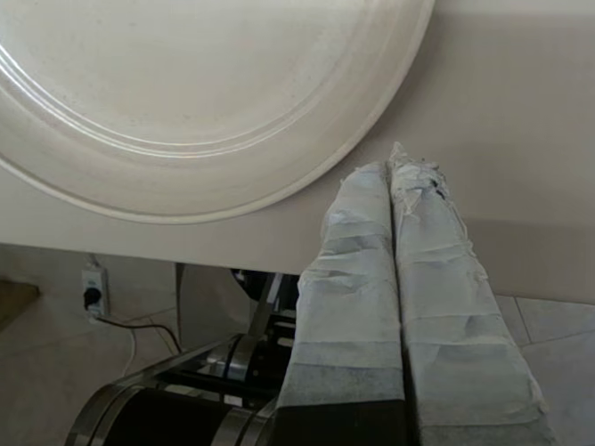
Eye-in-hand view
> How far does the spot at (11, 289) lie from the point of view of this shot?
168.2 centimeters
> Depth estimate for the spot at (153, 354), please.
166.5 centimeters
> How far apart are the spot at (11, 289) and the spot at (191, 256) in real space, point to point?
163.8 centimeters
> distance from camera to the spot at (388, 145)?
19.8 centimeters
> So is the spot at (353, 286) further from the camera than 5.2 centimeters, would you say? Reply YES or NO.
YES
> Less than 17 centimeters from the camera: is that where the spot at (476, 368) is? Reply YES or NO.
YES
